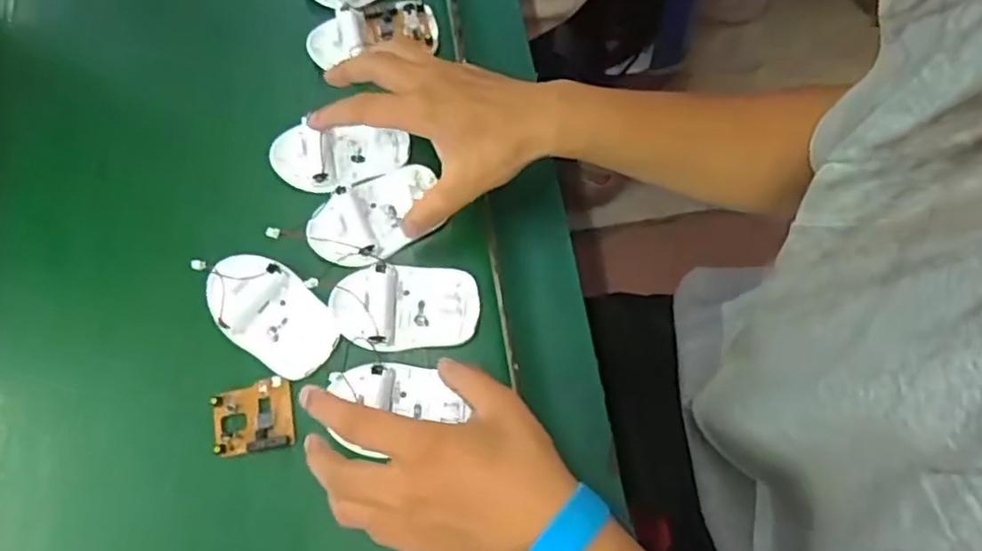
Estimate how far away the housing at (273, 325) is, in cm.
43.5
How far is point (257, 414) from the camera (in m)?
0.419
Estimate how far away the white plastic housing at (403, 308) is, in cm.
43.5
